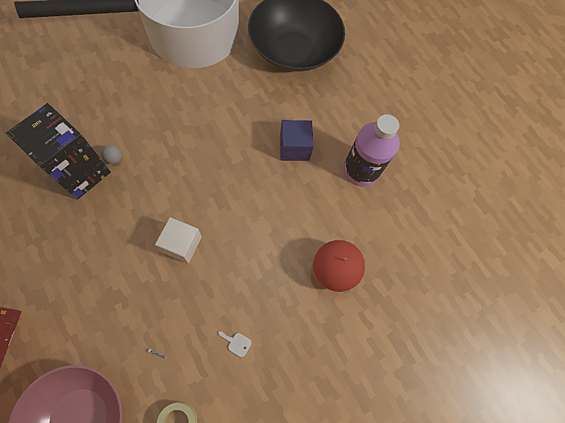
<question>I'm checking: the bowl seen at 296,33 further than 1 m from the camera?</question>
<answer>no</answer>
<question>camera to the block seen at 179,240 distance pls
Report lengths in m. Just the number.</question>
<answer>0.555</answer>
<question>how far away is the ball seen at 111,154 from the camera in this shot
Report lengths in m. Just the number.</question>
<answer>0.610</answer>
<question>Quick one: depth of the bottle seen at 372,151 (m)? Just the number.</question>
<answer>0.555</answer>
<question>What's the camera's distance to the spot at pixel 347,242 (m)? Just the number.</question>
<answer>0.559</answer>
<question>What's the distance to the spot at pixel 75,184 from the camera position (m)? Just the number.</question>
<answer>0.581</answer>
<question>What distance separates the bottle seen at 372,151 from the ball seen at 111,154 (m)? Just the number.</question>
<answer>0.392</answer>
